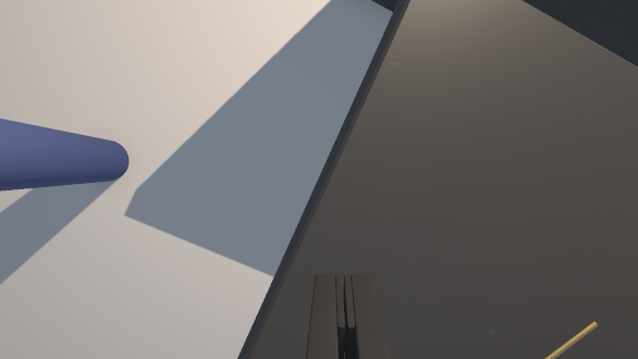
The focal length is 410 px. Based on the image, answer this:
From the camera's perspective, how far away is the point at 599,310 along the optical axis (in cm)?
26.9

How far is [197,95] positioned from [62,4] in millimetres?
331

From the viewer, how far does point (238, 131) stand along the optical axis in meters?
0.936

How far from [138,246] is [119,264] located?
0.190 ft

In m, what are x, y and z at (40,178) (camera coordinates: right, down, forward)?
(-0.370, -0.001, 0.541)

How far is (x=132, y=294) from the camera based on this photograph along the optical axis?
0.907m

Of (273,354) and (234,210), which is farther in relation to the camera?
(234,210)

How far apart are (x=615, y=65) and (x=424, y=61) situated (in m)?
0.128

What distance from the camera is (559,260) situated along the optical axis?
0.862 ft

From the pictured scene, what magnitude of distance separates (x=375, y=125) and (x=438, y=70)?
0.167ft

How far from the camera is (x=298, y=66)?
0.955 m

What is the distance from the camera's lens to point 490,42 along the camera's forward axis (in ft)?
0.823

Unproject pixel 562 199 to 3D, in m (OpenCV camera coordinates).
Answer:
(0.153, 0.013, 0.262)

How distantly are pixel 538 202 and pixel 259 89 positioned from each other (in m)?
0.767

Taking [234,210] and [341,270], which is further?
[234,210]

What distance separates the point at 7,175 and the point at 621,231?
58.0cm

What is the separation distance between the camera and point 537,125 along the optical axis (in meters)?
0.258

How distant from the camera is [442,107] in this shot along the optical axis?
9.73 inches

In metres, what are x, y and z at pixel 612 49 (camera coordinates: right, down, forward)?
(0.546, -0.242, 0.780)

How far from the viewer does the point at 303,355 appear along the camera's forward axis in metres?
0.237
